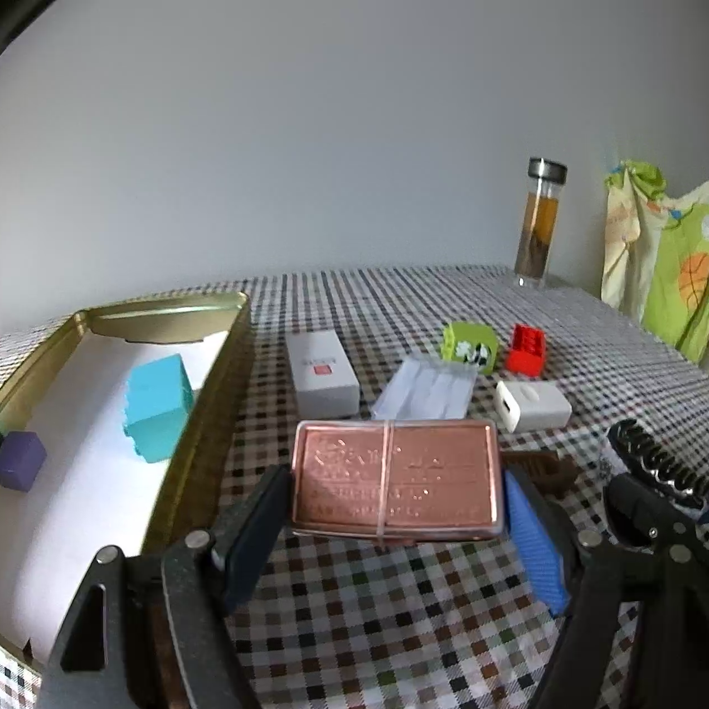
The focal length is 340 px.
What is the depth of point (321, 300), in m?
0.39
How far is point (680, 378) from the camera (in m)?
0.32
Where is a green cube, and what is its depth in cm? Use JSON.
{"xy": [470, 346], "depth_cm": 26.9}
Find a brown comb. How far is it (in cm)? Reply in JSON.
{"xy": [543, 469], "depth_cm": 18.0}
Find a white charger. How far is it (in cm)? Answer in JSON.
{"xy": [534, 404], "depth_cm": 21.7}
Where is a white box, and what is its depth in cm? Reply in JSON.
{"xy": [323, 374], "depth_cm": 21.7}
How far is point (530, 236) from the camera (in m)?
0.48
